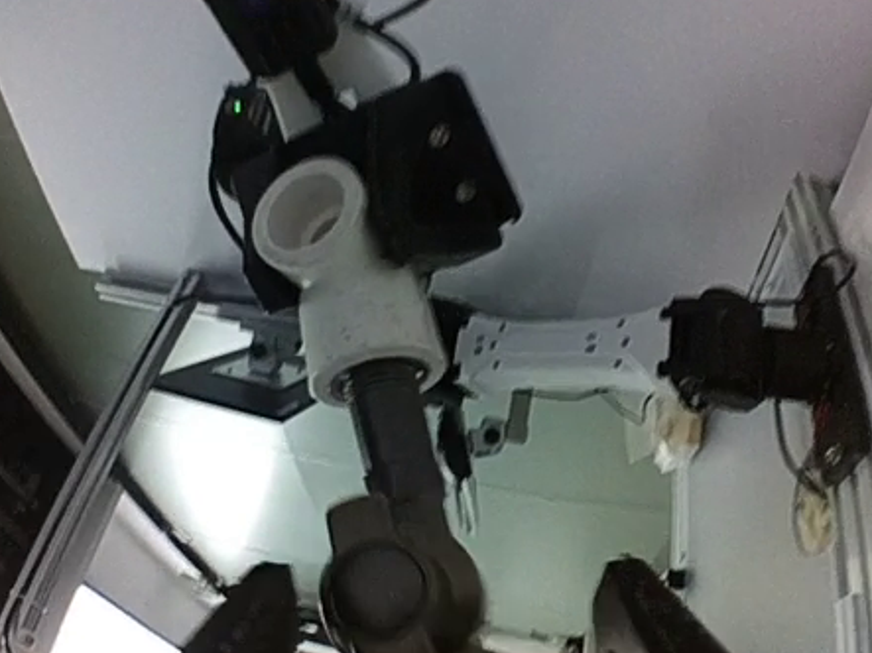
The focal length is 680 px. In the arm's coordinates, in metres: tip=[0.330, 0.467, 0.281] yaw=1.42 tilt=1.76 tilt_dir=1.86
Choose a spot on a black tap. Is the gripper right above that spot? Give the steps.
Black tap: pixel (384, 461)
Spot straight below the gripper: right of the picture
Offset right in the picture ≈ 0.035 m (as if seen from straight overhead; perspective puts the point's pixel left of the landing spot)
Offset up in the picture ≈ 0.043 m
Picture right, in the arm's axes = (cos(yaw), sin(yaw)) = (cos(1.42), sin(1.42)) = (0.150, 0.989)
Picture up, in the arm's axes = (-sin(yaw), cos(yaw)) = (-0.989, 0.150)
Move = offset right × picture right + offset up × picture up = 0.035 × (0.150, 0.989) + 0.043 × (-0.989, 0.150) = (-0.037, 0.041) m
Goal = tip + move = (0.330, 0.467) + (-0.037, 0.041) = (0.293, 0.508) m
Distance to move = √((-0.037)² + 0.041²) = 0.055 m
Lined up (within 0.02 m)? 0.055 ≥ 0.02, so no
